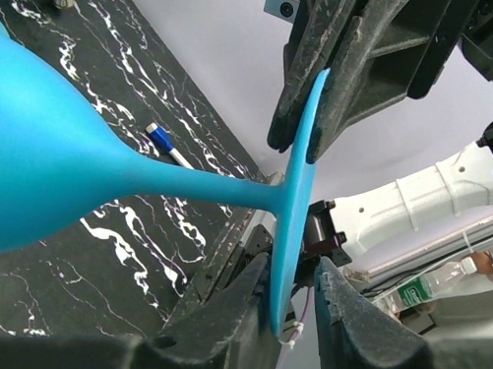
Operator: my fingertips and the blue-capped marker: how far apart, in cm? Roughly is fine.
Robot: 44 cm
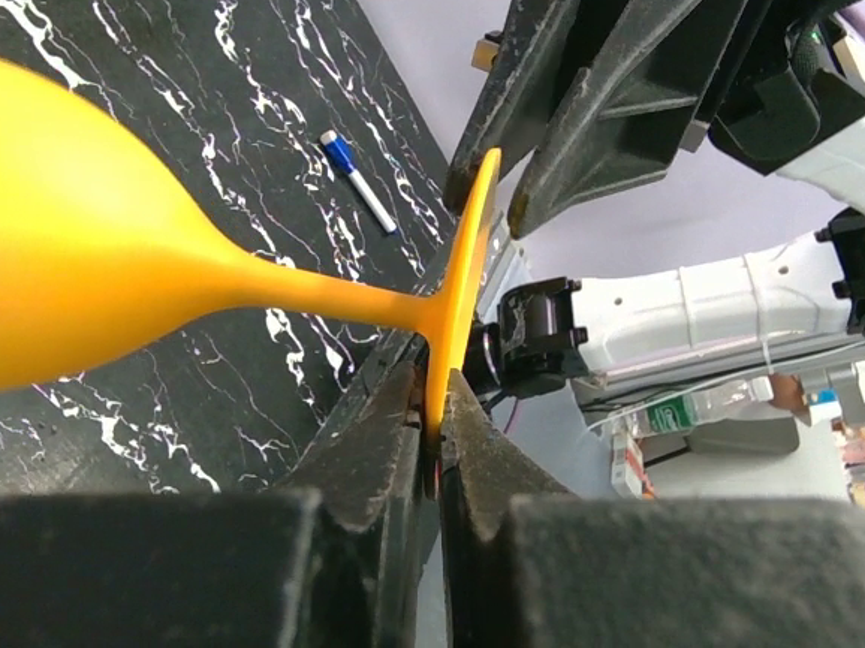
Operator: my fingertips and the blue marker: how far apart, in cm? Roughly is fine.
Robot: 45 cm
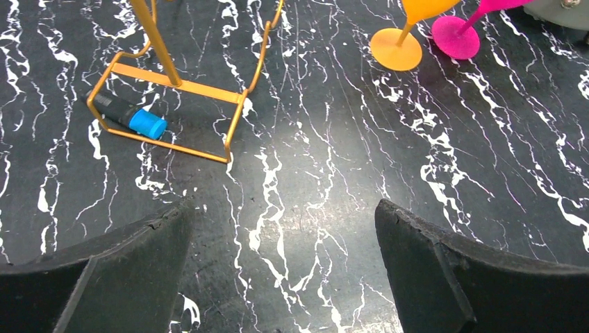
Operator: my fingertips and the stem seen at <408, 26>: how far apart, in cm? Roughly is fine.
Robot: 34 cm
